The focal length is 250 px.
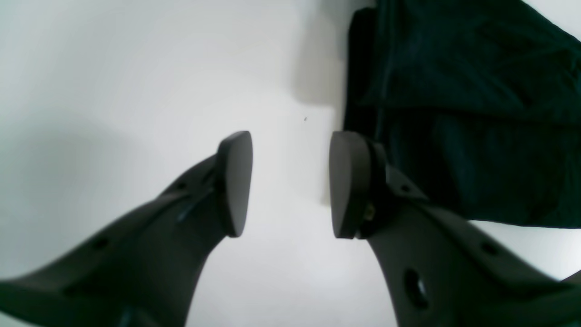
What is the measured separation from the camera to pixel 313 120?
0.209 metres

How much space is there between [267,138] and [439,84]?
0.157 meters

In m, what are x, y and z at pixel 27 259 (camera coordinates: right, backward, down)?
(-0.203, -0.182, 0.070)

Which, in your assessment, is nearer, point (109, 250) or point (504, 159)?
point (109, 250)

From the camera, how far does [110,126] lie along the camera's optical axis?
18.2cm

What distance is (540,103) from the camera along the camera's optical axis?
0.236m

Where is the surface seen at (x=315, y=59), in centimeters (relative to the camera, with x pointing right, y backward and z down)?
(1.7, -20.4, -8.8)

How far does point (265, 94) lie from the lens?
0.199 m

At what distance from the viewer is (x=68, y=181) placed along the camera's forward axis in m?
0.181

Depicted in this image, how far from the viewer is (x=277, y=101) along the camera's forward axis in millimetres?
202

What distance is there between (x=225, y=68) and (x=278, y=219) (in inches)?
5.13

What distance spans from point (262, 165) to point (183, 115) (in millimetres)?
73

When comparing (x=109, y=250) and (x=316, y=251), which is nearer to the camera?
(x=109, y=250)

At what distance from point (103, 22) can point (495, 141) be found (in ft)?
1.140

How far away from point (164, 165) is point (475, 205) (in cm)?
27.9

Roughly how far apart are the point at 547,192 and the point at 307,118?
0.258m

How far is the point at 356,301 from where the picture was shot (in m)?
0.229

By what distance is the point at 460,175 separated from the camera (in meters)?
0.229

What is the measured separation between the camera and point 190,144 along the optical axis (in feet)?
0.631

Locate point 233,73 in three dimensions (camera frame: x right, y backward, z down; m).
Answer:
(-0.049, -0.194, -0.073)

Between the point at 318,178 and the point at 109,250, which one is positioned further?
the point at 318,178
